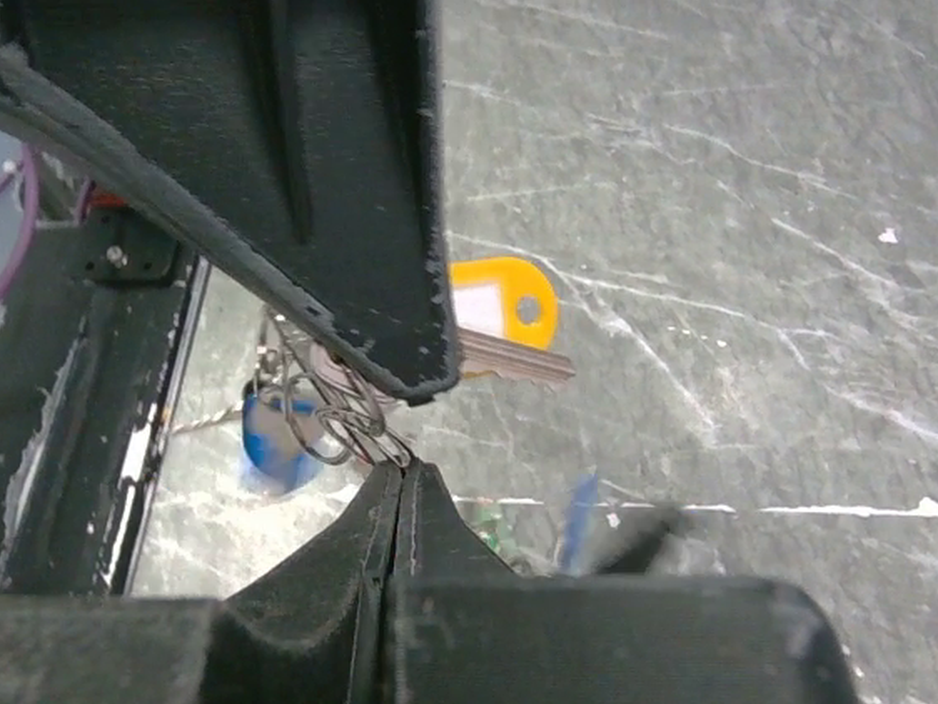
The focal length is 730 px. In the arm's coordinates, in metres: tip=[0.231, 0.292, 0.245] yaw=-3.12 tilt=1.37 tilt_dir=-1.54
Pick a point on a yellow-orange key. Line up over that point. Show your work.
Yellow-orange key: at (504, 302)
Going straight down, the gripper lands at: (461, 656)
Error right in the image ≈ 0.021 m
Error up in the image ≈ 0.028 m
Image right, in the arm's axes = (cos(yaw), sin(yaw)) = (cos(-3.12), sin(-3.12)) = (-1.000, -0.022)
Image up, in the arm's axes = (-sin(yaw), cos(yaw)) = (0.022, -1.000)
Move = error right × image right + error up × image up = 0.021 × (-1.000, -0.022) + 0.028 × (0.022, -1.000) = (-0.020, -0.028) m
Target = tip + move = (0.231, 0.292) + (-0.020, -0.028) = (0.211, 0.264) m
Distance to move = √((-0.020)² + (-0.028)²) = 0.034 m
Already lined up (within 0.02 m)? 0.034 ≥ 0.02, so no
